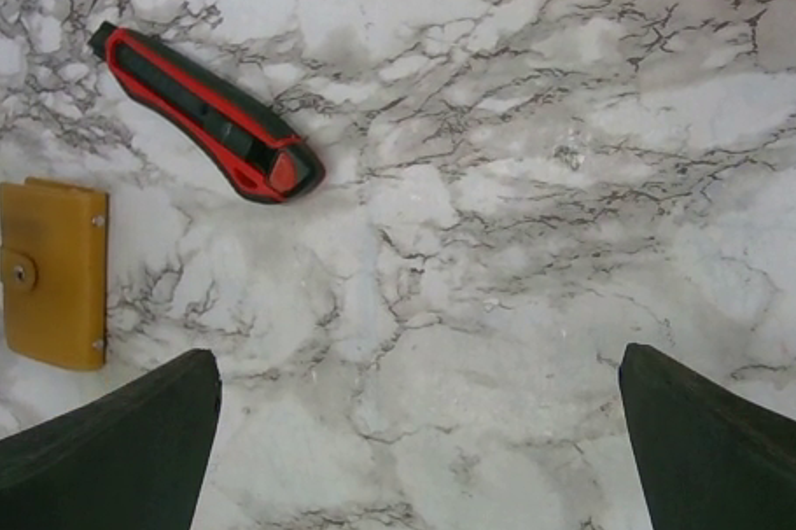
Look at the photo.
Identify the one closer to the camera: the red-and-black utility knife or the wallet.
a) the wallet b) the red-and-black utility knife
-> b)
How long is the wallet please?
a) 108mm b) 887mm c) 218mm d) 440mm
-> a)
